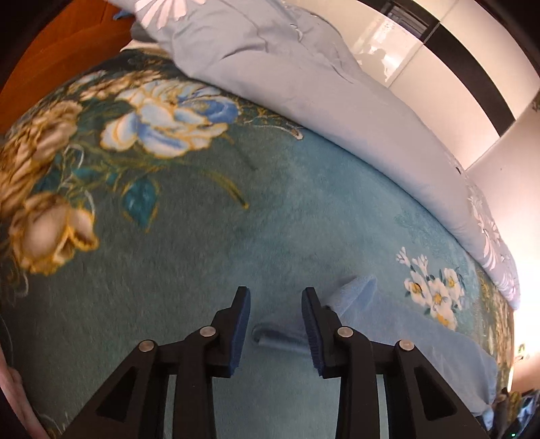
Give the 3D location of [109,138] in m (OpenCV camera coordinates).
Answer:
(-0.189, -0.115, 0.162)

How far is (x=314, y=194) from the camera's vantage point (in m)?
0.227

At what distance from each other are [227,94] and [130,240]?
0.900 ft

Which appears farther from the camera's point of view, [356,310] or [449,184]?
[449,184]

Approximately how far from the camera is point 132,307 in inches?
4.48

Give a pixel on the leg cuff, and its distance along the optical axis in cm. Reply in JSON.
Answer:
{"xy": [280, 336], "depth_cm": 13.7}

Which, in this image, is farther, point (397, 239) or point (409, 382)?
point (397, 239)

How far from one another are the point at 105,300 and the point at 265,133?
0.836 feet

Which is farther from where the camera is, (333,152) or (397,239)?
(333,152)

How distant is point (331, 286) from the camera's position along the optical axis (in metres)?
0.179

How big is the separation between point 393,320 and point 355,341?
0.165m

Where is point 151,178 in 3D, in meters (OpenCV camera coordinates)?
(-0.115, -0.056, 0.164)

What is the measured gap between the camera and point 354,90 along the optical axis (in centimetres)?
36.1

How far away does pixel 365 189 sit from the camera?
0.272m

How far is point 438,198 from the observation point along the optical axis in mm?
308

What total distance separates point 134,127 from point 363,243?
30.6 cm

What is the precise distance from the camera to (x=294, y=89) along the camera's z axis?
0.856 feet

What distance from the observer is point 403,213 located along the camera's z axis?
11.48 inches
